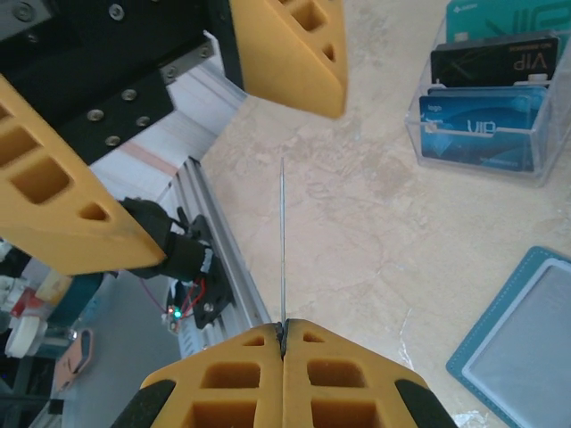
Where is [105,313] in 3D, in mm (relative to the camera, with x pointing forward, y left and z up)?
(744, 379, -217)

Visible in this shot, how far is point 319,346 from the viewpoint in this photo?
0.076 metres

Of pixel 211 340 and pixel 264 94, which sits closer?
pixel 264 94

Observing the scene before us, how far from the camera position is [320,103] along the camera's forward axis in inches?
4.94

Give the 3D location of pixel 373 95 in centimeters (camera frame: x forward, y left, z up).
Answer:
(41.8, -10.7, 13.8)

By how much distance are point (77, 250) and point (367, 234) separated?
287mm

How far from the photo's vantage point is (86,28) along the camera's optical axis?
0.388 feet

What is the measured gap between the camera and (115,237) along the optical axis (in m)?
0.084

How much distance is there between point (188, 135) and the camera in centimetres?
74.8

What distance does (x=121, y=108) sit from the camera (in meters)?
0.143

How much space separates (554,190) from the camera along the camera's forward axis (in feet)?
0.794

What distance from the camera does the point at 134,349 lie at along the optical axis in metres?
0.589

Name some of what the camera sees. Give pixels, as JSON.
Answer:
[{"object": "clear plastic box", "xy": [486, 107]}]

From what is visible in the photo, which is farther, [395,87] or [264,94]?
[395,87]

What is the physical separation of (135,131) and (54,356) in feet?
2.793

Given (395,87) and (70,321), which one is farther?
(70,321)

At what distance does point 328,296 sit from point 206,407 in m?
0.296
